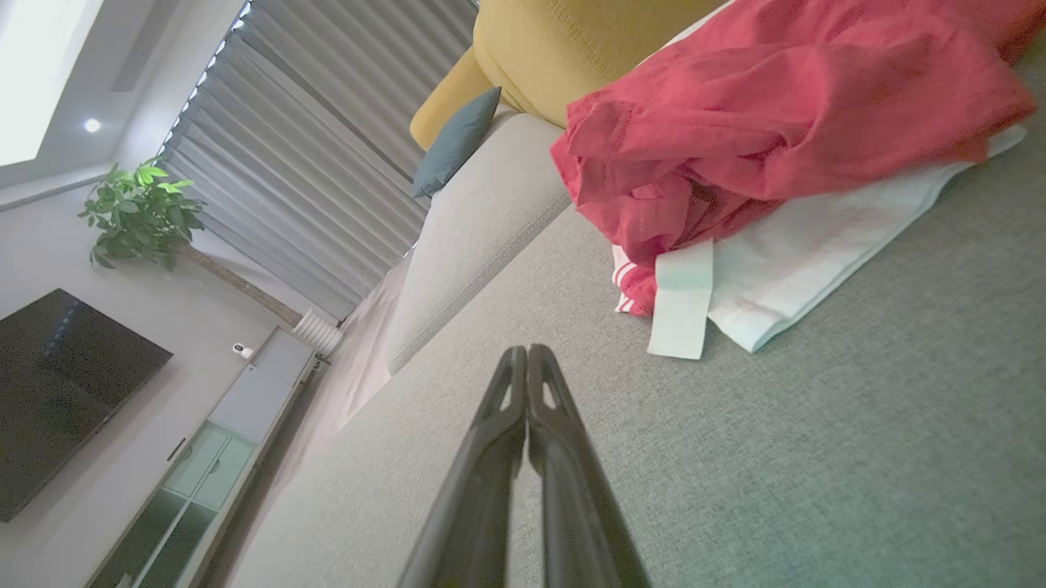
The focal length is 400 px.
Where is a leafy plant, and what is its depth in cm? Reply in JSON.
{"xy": [140, 209], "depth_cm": 270.7}
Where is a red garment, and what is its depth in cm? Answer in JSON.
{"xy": [815, 95], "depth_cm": 14.1}
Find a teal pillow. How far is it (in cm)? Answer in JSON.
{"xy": [459, 140], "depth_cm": 163.7}
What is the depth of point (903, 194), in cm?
15.3
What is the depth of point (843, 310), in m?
0.15
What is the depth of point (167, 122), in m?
3.21
